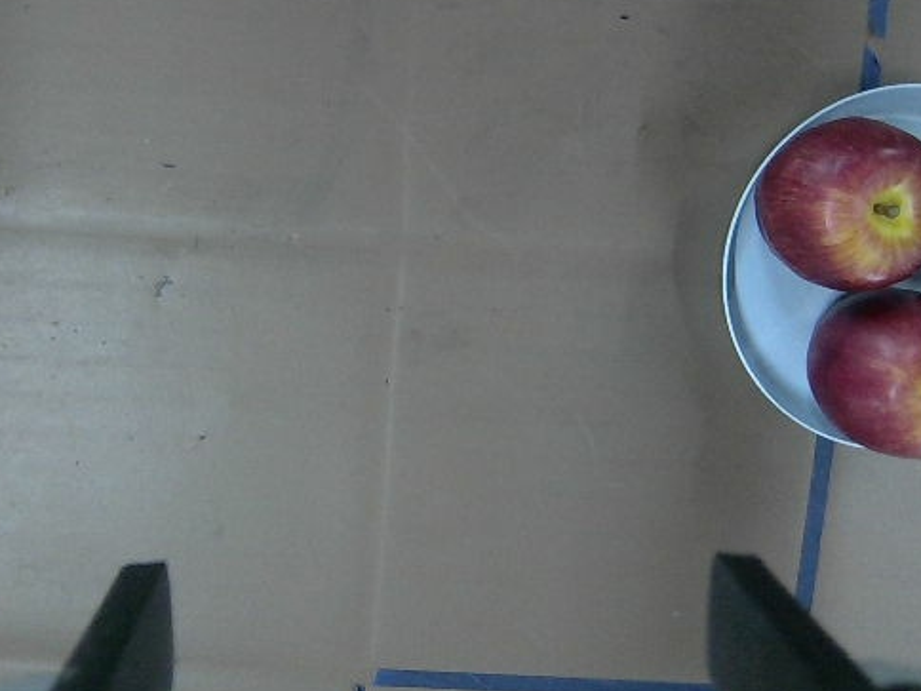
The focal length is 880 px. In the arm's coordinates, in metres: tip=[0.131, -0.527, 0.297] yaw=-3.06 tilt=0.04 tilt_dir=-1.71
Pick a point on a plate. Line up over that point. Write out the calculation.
Plate: pixel (762, 330)
Going straight down, the gripper lands at: (390, 342)
Gap right in the image: about 0.193 m
Gap up in the image: about 0.002 m
Image right, in the arm's axes = (cos(yaw), sin(yaw)) = (cos(-3.06), sin(-3.06)) = (-0.997, -0.082)
Image up, in the arm's axes = (-sin(yaw), cos(yaw)) = (0.082, -0.997)
Move = gap right * image right + gap up * image up = 0.193 * (-0.997, -0.082) + 0.002 * (0.082, -0.997) = (-0.192, -0.018) m
Goal = tip + move = (0.131, -0.527) + (-0.192, -0.018) = (-0.061, -0.545) m
Length of the move = sqrt((-0.192)^2 + (-0.018)^2) = 0.193 m
Lined up to begin with (within 0.02 m)? 0.193 >= 0.02, so no
